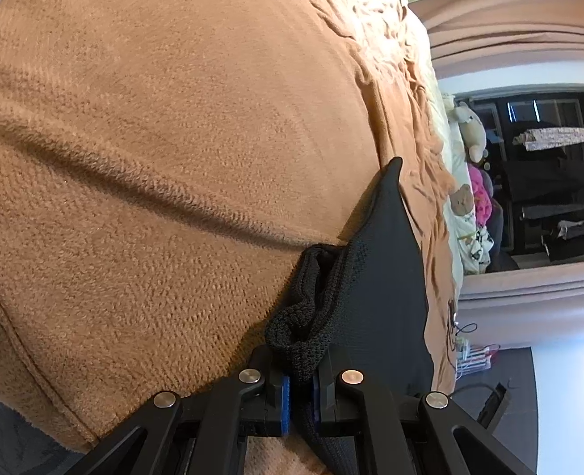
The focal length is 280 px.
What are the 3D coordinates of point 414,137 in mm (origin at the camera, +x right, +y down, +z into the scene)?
(292, -243, 585)

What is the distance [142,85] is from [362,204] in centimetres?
19.3

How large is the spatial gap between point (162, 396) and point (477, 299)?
2.01 meters

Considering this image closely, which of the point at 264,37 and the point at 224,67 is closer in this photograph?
the point at 224,67

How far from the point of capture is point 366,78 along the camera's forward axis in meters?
0.29

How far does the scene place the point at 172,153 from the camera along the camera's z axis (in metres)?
0.08

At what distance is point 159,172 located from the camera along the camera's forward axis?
7.3 cm

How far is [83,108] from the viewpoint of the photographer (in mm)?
53

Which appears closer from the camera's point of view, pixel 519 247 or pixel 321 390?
pixel 321 390

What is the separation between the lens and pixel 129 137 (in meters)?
0.07

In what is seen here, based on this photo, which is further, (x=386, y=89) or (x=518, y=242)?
(x=518, y=242)

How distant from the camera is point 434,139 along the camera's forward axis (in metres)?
0.73

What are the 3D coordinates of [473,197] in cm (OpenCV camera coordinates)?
(114.3, -27.1, 145.3)

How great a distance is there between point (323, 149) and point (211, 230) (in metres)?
0.11

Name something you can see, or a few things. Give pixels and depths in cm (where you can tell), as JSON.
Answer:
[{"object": "black garment", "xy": [385, 279]}, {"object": "blanket", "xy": [162, 140], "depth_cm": 7.6}, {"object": "open wardrobe", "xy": [556, 182]}]

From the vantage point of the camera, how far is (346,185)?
0.665ft

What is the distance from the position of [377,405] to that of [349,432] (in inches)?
0.49

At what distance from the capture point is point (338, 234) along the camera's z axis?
0.18 m
